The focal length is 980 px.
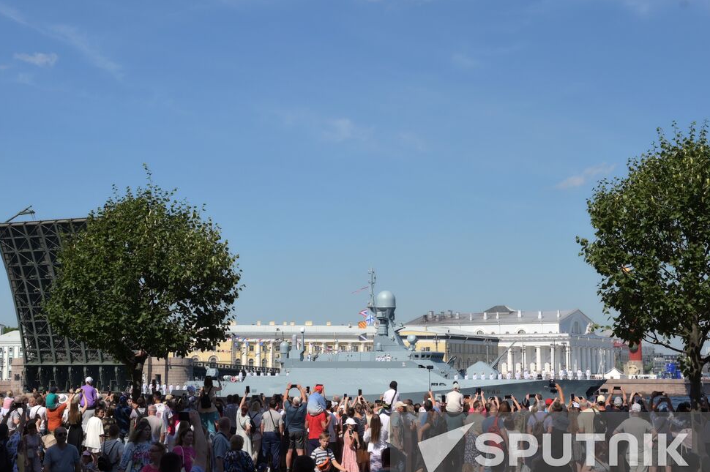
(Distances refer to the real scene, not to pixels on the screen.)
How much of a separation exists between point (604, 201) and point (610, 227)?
2.88 feet

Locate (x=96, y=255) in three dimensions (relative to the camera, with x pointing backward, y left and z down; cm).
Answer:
(-3678, 972, 74)

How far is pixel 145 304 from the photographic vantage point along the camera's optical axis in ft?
120

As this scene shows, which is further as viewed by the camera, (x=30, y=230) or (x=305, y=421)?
(x=30, y=230)

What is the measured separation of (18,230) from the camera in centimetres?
4979

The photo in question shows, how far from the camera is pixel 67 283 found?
3726 cm

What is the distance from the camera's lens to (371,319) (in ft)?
152

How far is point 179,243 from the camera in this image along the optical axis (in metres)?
36.8

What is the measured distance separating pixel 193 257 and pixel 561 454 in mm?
23773

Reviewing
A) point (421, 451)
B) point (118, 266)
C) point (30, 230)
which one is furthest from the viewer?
point (30, 230)

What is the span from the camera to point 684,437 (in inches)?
633

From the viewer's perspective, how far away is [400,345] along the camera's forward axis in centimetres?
4502

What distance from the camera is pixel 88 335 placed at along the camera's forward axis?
120 ft

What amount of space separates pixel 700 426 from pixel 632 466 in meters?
2.38

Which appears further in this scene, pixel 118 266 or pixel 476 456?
pixel 118 266

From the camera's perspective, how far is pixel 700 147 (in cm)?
2906

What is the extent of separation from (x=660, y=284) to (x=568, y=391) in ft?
87.9

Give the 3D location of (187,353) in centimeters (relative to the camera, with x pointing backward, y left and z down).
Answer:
(-3837, 655, 458)

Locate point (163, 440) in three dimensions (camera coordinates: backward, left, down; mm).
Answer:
(-16844, 3285, 3517)

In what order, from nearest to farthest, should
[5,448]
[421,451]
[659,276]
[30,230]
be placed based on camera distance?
[5,448] < [421,451] < [659,276] < [30,230]

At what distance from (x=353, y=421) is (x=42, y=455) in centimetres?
602

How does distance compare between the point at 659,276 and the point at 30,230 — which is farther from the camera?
the point at 30,230

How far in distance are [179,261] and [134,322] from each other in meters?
2.77
